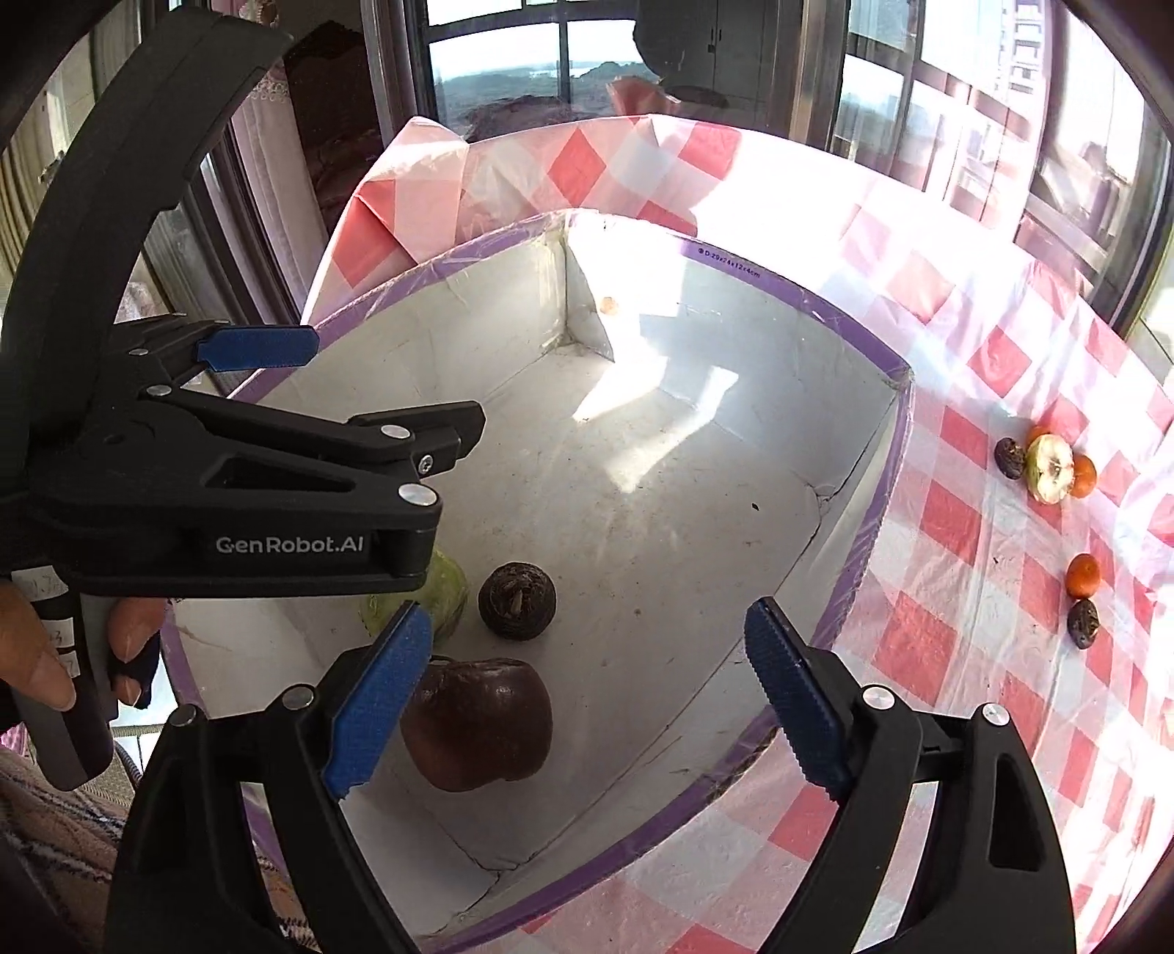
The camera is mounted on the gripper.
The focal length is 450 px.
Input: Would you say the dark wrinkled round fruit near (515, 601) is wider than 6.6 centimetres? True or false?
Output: False
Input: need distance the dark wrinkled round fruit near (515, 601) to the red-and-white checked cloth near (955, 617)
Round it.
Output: The Euclidean distance from the dark wrinkled round fruit near (515, 601) to the red-and-white checked cloth near (955, 617) measures 28 centimetres.
